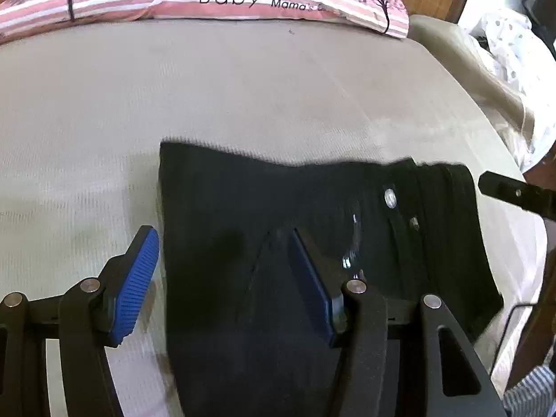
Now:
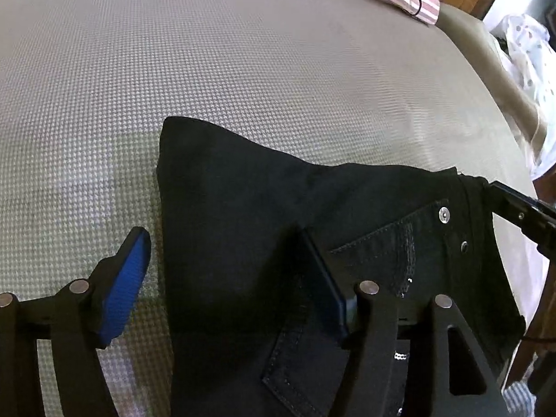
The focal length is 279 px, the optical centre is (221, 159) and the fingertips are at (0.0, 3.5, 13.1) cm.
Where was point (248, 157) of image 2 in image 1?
[230, 168]
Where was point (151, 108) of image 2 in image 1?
[153, 134]
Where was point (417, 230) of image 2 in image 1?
[364, 213]
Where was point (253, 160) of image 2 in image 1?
[233, 170]
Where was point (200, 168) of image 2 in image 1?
[190, 181]
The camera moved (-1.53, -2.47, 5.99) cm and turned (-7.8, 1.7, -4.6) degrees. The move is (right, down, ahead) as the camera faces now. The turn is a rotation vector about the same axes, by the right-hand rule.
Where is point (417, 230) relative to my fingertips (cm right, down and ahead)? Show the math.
Same point in image 1: (364, 213)
Lens distortion: too large to triangulate
Depth: about 15.4 cm
Right of the camera: about 13.7 cm
Down from the camera: about 4.9 cm
From the fingertips = (right, down, depth) - fingertips = (13.7, 4.9, 15.4) - (0.0, 3.5, 13.1) = (13.7, 1.4, 2.3) cm
Between the fingers? no
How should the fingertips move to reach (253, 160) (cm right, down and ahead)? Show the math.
Same point in image 1: (233, 170)
Lens distortion: small
Corrected for the turn = (233, 170) rotated by (7.8, -1.7, 4.6) degrees = (225, 133)
Parallax in x = 225 - 253 = -28 px
Pixels from centre = 225 - 221 = 4 px
Depth = (focal length * move right - pixels from centre * move ahead) / parallax = (279 * (-1.53) - 4 * 5.99) / (-28) = (-426.87 - 23.96) / (-28) = -450.83 / (-28) = 16.1 cm
Right of the camera = (x - centre x) * depth / focal length = (253 - 221) * 16.1 / 279 = 1.8 cm
Down from the camera = (y - centre y) * depth / focal length = (160 - 159) * 16.1 / 279 = 0.1 cm
From the fingertips = (right, down, depth) - fingertips = (1.8, 0.1, 16.1) - (0.0, 3.5, 13.1) = (1.8, -3.4, 3.0) cm
Between the fingers? no
